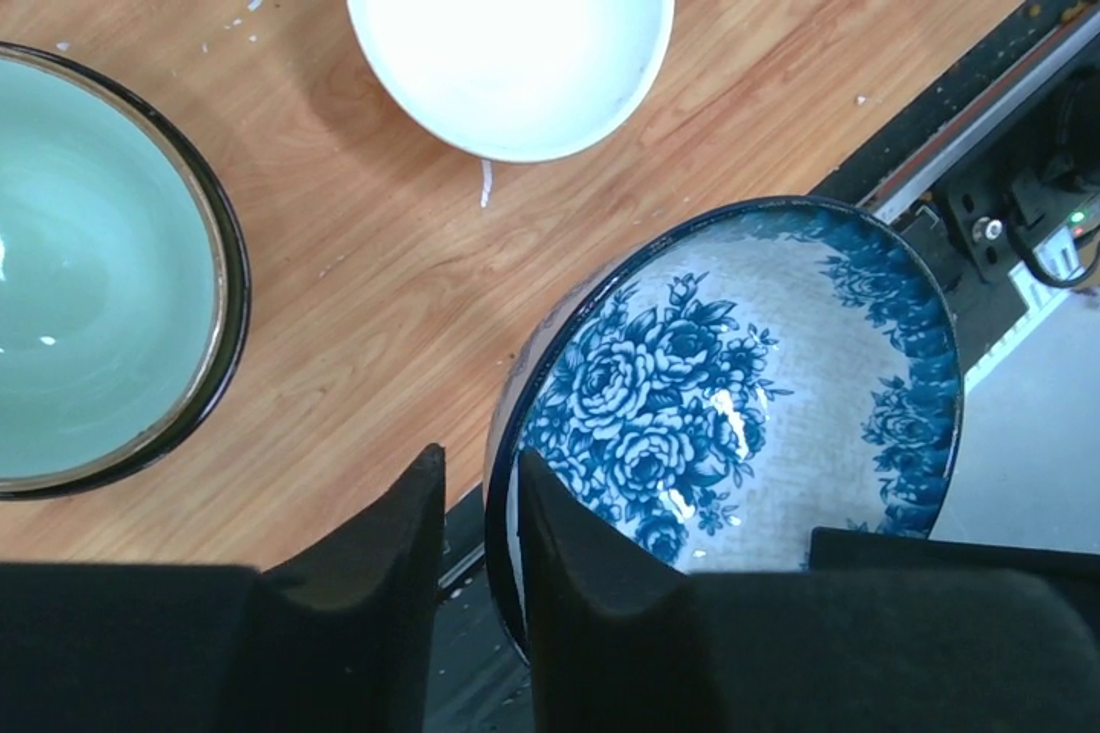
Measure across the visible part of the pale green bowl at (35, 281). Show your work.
Real size ≈ 12.1 cm
Edge pixels: (35, 52), (35, 490)
Apparent size = 490 − 52 = 438 px
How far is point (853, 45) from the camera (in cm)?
32.4
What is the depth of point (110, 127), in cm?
18.0
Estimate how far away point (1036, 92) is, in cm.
35.4
